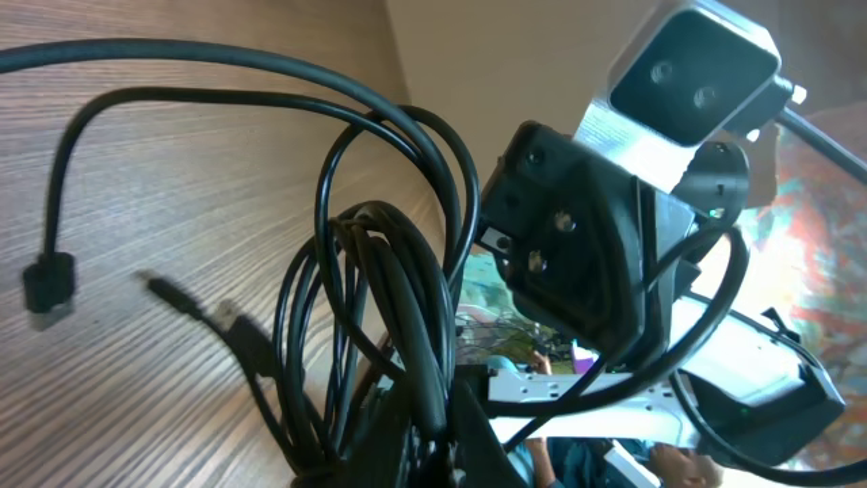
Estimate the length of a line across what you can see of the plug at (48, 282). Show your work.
Actual size ≈ 3.6 cm
Endpoints: (47, 257), (52, 324)
Apparent size = √((52 − 47)² + (324 − 257)²) = 67 px
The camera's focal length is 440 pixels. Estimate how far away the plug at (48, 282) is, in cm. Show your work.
Depth = focal length × actual size / apparent size = 440 × 3.6 / 67 = 23.6 cm
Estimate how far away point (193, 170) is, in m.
0.34
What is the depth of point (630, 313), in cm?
12.9
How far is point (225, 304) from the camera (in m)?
0.36
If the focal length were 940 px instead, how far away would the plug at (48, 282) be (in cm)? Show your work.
Depth = focal length × actual size / apparent size = 940 × 3.6 / 67 = 50.5 cm
